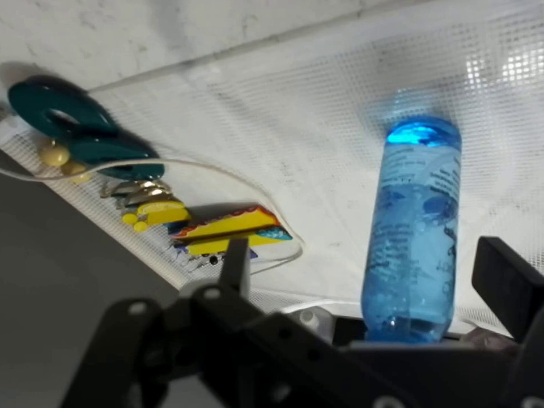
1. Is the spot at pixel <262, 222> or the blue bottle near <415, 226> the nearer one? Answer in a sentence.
It's the blue bottle near <415, 226>.
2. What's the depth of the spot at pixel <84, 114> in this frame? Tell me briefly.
Estimated at 0.222 metres.
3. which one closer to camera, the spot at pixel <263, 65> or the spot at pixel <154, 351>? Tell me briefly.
the spot at pixel <154, 351>
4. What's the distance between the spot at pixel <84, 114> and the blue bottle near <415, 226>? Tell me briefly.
Around 0.177 metres, point to point.
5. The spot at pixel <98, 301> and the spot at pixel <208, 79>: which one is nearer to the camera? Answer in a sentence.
The spot at pixel <208, 79> is closer.
